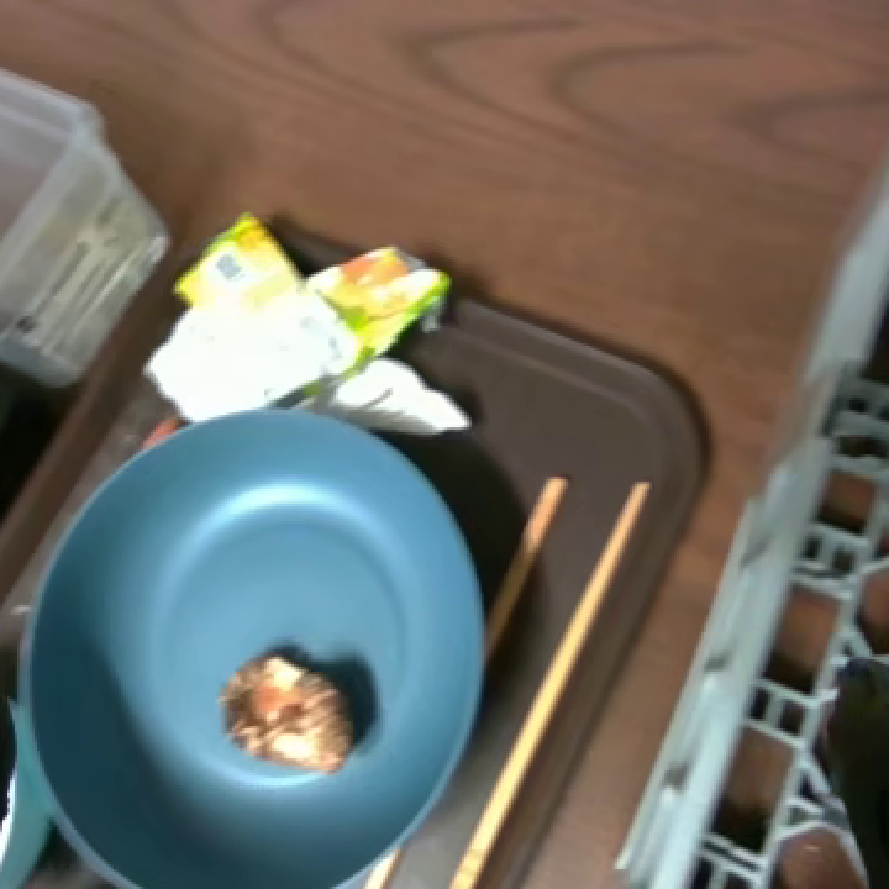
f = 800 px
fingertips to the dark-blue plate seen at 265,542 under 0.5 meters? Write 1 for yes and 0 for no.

1

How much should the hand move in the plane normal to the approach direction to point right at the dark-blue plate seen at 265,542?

0.079 meters left, then 0.135 meters down

